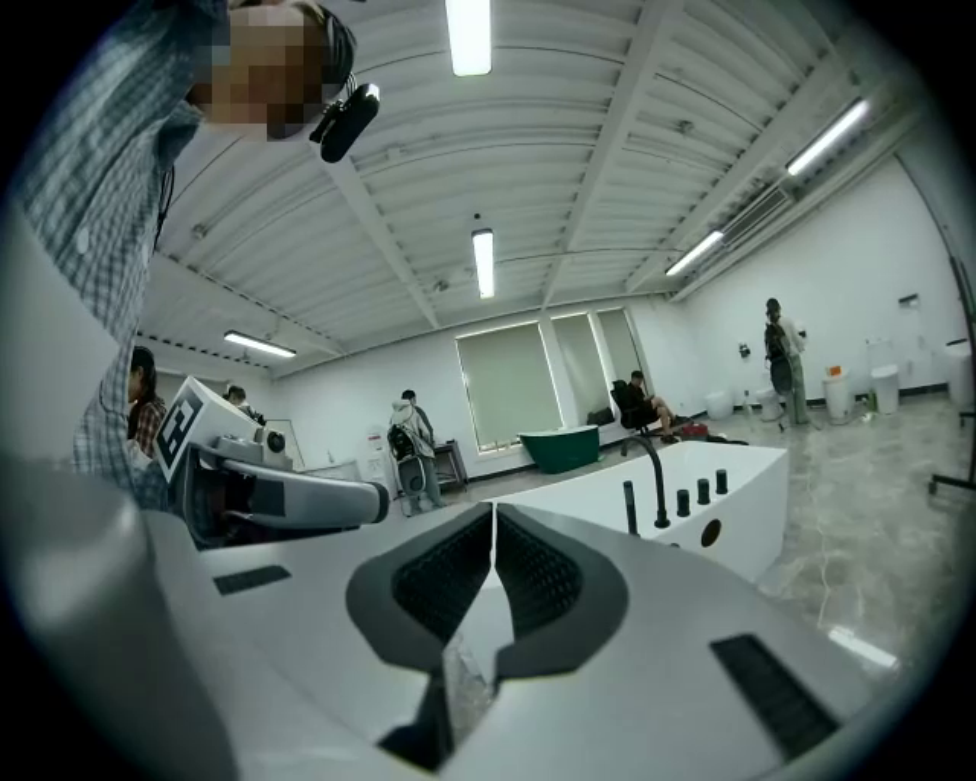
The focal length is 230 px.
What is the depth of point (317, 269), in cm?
206.9
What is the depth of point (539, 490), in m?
1.339
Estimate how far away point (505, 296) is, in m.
3.934
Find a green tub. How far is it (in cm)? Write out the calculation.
Pixel: (565, 447)
Edge pixels: (528, 454), (598, 447)
Span in the image = √((598 − 528)² + (454 − 447)²) = 70 px
Actual span ≈ 112.9 cm
Distance = focal length × actual span / span in the image = 230 × 112.9 / 70 = 371.0 cm
